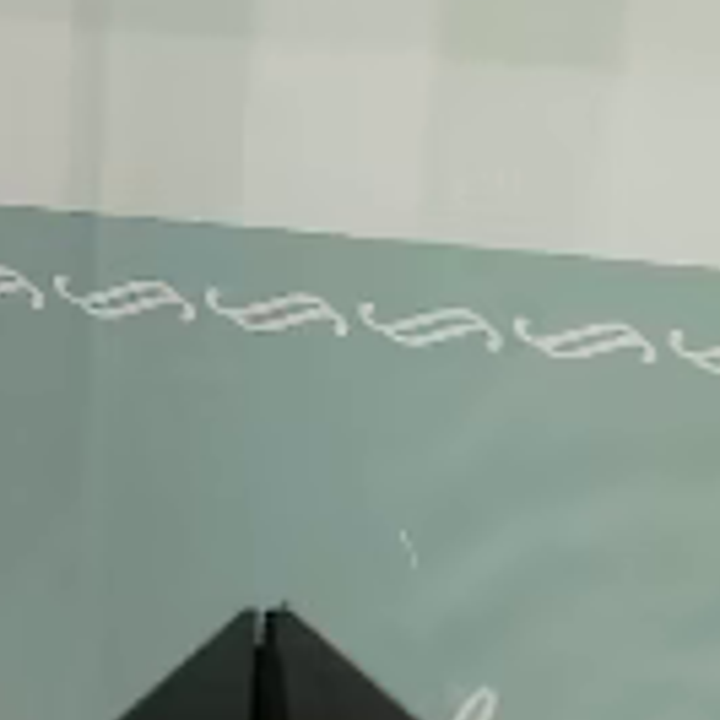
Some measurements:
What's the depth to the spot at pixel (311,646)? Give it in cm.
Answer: The spot at pixel (311,646) sits about 17.5 centimetres away.
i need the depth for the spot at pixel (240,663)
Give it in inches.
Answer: Roughly 6.6 inches from the viewpoint.
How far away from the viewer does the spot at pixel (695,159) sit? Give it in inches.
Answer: 11.4 inches.
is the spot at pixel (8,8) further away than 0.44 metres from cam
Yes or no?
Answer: No
